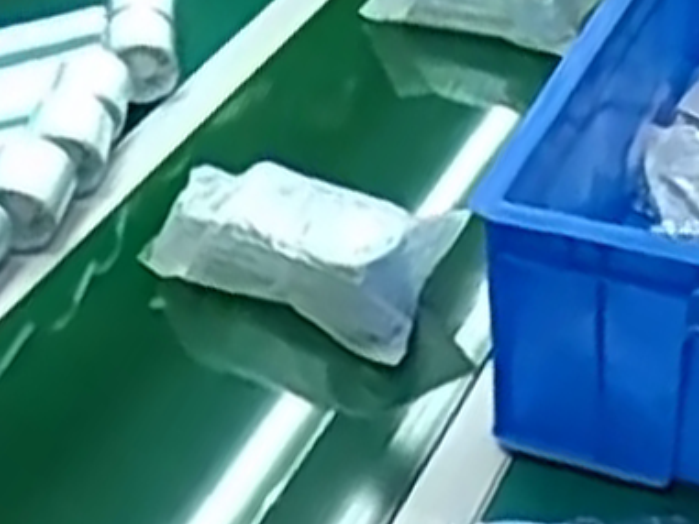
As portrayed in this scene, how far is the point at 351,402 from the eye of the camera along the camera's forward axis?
3.052 ft

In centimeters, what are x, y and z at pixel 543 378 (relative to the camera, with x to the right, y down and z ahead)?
(10.1, 6.0, 75.9)

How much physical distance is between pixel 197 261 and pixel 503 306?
26.5 cm

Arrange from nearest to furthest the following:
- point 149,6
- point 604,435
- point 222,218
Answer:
point 604,435 < point 222,218 < point 149,6

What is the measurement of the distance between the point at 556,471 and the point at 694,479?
0.07m

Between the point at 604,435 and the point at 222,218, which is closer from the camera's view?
the point at 604,435

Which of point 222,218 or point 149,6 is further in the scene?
point 149,6

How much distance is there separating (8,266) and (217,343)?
5.69 inches

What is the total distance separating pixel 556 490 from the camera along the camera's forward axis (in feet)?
2.53

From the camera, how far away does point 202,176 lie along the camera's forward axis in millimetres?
948

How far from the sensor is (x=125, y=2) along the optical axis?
1.17 m

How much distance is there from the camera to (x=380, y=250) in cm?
86.9

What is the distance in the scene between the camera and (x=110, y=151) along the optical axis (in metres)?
1.05

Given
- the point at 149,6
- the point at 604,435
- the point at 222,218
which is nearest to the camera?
the point at 604,435

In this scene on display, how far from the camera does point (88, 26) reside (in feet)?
3.88

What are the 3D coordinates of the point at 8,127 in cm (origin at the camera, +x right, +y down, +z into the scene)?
(-23.7, -9.4, 103.5)

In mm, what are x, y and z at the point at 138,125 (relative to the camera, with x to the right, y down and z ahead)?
(-159, -104, 1117)

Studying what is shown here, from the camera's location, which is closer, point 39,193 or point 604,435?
point 604,435

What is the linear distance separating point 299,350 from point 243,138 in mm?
614

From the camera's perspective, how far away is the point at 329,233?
2.888ft

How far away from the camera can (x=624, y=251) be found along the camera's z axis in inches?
26.97

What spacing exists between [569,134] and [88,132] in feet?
1.10

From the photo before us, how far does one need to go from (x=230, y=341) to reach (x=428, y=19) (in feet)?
1.20
